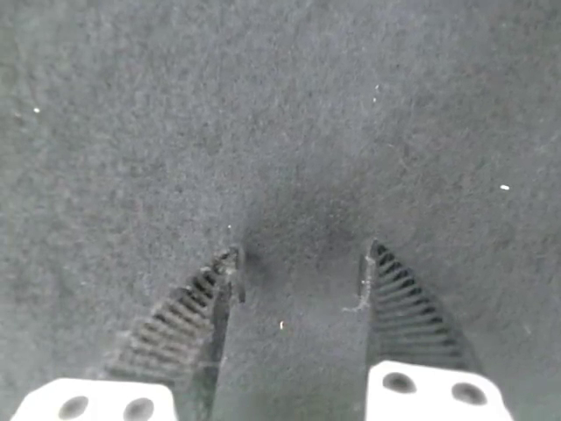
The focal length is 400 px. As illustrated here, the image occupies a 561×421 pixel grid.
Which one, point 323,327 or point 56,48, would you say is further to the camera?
point 323,327

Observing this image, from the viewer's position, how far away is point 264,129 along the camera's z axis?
0.115m

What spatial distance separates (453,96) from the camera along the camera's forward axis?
0.385ft

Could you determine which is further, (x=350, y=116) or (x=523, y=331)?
(x=523, y=331)

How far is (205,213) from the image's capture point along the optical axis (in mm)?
120

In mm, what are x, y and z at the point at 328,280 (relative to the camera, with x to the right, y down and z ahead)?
(17, 25, 130)

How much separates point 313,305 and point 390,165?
0.052 m

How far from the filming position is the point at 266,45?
4.30 inches

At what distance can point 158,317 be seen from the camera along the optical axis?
90 millimetres

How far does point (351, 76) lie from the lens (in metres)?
0.113

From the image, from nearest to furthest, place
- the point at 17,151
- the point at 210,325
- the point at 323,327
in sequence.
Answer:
the point at 210,325
the point at 17,151
the point at 323,327

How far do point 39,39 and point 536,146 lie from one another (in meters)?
0.146

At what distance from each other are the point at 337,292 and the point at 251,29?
8.4 centimetres

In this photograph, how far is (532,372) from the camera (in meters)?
0.147

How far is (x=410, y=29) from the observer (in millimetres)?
111

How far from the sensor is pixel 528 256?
0.438ft

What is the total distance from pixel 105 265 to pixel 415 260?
0.098m

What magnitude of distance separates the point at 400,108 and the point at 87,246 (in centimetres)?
10.1

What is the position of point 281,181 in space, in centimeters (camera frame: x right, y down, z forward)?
(0.2, -0.7, 12.0)

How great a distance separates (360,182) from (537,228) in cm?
6.2

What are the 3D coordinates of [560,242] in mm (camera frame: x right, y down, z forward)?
(95, 13, 133)

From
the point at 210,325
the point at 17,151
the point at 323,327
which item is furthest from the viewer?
the point at 323,327

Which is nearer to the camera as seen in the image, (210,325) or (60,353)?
(210,325)
